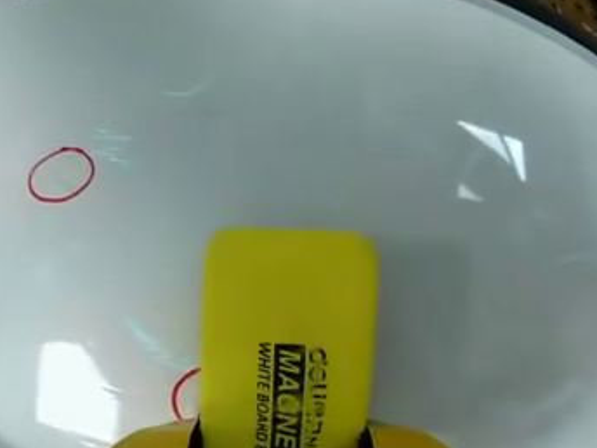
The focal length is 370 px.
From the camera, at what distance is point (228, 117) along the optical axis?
0.460 ft

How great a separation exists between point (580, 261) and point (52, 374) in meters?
0.238

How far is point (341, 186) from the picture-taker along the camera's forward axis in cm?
13.6

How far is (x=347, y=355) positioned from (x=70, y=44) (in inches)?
7.64

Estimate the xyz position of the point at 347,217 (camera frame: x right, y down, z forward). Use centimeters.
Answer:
(1.8, -0.2, 13.3)

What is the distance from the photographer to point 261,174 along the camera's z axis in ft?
0.443

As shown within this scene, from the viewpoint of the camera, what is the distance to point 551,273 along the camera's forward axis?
0.134 metres

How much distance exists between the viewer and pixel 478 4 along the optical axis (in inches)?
6.77

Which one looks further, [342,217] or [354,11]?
[354,11]

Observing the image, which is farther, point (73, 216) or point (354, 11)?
point (354, 11)

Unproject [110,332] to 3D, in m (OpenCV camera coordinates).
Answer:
(-0.069, 0.038, 0.117)

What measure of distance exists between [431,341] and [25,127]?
0.660 ft

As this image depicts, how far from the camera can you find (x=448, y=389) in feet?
0.393

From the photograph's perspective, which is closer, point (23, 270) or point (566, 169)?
point (23, 270)

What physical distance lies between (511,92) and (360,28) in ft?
0.268

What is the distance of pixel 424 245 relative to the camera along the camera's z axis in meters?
0.133

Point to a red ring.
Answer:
[59, 176]

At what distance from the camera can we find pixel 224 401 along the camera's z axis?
8.5cm

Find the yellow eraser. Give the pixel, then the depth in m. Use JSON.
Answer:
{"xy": [288, 344], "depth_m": 0.089}
